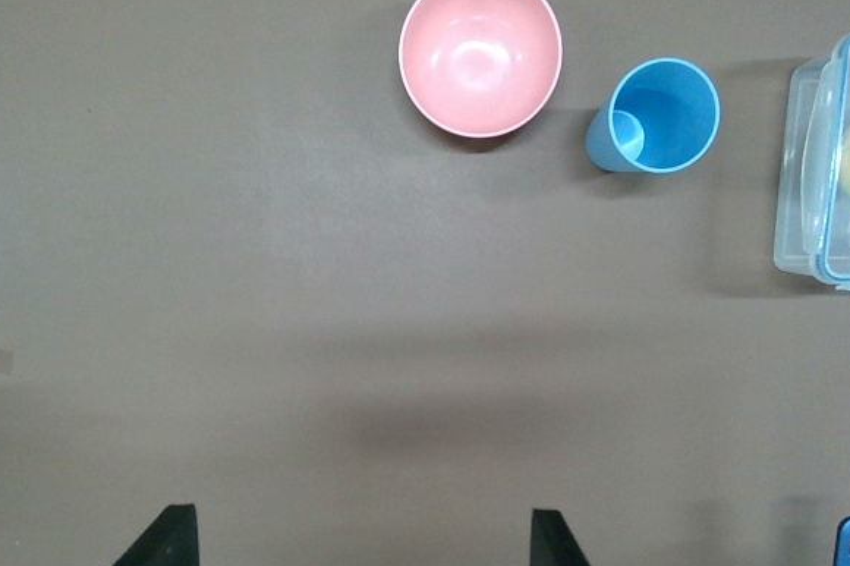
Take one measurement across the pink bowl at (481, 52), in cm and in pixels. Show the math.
True size ≈ 13.5 cm
Edges: (399, 52), (562, 52)
Apparent size = 562 - 399 = 163 px
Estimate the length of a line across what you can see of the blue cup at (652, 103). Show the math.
True size ≈ 9.2 cm
Edges: (652, 59), (652, 173)
Apparent size = 173 - 59 = 114 px
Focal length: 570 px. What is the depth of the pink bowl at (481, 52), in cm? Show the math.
Distance from the camera = focal length * true size / apparent size = 570 * 13.5 / 163 = 47.2 cm
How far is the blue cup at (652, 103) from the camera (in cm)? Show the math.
Distance from the camera = focal length * true size / apparent size = 570 * 9.2 / 114 = 46.0 cm
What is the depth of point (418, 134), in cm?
52.6
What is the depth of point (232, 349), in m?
0.553
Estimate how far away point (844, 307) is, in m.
0.541
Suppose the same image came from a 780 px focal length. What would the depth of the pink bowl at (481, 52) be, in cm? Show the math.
Distance from the camera = focal length * true size / apparent size = 780 * 13.5 / 163 = 64.6 cm
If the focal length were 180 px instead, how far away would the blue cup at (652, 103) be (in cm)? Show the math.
Distance from the camera = focal length * true size / apparent size = 180 * 9.2 / 114 = 14.5 cm
